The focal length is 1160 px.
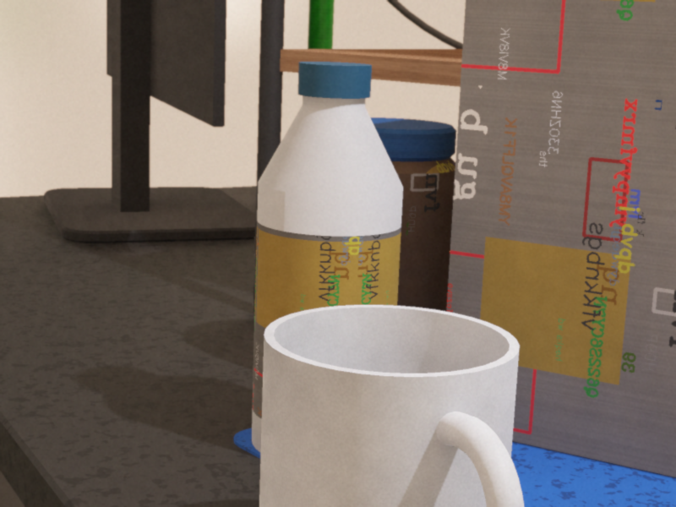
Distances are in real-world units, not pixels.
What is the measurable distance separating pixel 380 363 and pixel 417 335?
0.055 feet

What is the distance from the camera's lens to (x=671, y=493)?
0.465 metres

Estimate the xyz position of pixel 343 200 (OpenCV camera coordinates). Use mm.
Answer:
(2, -21, 455)

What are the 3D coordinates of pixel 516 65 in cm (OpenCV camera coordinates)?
(7.5, -7.9, 48.4)

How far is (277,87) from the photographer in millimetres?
684

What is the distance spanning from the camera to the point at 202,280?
796 millimetres

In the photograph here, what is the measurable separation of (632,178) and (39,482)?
271 mm

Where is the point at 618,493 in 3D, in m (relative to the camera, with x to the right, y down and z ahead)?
(0.112, 0.096, 0.463)

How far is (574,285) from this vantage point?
1.599 ft

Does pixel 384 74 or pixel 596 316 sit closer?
pixel 596 316

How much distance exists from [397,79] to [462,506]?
0.336 metres

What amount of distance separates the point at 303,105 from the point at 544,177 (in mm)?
106

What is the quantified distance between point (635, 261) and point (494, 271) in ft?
0.204

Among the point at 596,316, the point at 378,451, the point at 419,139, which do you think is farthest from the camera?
the point at 419,139

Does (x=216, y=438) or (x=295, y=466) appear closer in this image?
(x=295, y=466)

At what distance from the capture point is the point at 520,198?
19.40 inches

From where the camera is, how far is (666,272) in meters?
0.468

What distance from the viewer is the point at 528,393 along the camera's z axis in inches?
19.91

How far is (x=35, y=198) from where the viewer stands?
3.585ft

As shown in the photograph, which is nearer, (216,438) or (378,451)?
(378,451)

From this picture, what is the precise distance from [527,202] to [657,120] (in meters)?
0.065

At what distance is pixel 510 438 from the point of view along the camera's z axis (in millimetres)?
359

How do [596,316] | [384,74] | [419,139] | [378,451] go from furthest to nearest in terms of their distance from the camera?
[384,74], [419,139], [596,316], [378,451]
